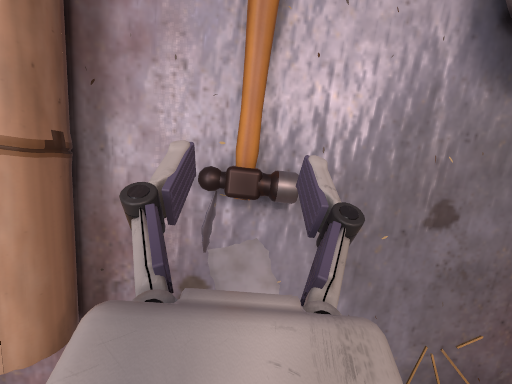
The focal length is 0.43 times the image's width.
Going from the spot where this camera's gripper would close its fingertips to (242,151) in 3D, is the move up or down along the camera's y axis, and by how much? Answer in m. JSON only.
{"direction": "up", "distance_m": 0.028}

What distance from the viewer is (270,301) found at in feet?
0.20

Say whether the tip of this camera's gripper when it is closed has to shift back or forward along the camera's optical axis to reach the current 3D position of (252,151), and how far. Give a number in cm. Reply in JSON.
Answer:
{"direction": "forward", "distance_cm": 8.4}

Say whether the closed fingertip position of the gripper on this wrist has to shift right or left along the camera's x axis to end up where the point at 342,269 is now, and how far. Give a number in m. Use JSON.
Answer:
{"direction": "right", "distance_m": 0.038}

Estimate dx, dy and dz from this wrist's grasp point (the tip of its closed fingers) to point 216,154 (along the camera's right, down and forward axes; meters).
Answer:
(-0.036, -0.029, 0.104)

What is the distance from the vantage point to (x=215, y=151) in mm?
240

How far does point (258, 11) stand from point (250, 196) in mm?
163

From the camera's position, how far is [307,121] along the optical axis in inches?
9.43

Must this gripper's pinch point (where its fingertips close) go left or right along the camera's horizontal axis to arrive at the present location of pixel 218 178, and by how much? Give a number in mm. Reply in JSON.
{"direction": "left", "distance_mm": 31}

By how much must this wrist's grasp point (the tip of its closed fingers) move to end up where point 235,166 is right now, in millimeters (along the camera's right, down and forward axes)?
(-15, -14, 86)

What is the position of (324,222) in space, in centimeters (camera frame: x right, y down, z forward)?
(3.5, 1.6, 11.8)

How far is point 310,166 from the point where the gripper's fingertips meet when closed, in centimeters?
3.6

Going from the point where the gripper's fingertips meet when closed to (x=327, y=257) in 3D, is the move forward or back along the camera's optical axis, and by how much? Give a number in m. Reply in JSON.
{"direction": "back", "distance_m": 0.052}

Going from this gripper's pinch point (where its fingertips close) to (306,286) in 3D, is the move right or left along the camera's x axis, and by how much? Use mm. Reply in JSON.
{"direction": "right", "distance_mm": 25}

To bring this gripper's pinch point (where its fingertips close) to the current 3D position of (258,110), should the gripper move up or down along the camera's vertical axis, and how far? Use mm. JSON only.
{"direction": "up", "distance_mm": 66}

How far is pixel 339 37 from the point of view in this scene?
0.23 metres

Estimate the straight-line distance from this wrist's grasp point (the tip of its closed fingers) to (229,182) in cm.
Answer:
8.5

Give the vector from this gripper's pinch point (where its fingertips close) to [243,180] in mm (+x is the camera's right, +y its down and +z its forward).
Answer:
(-7, -1, 82)
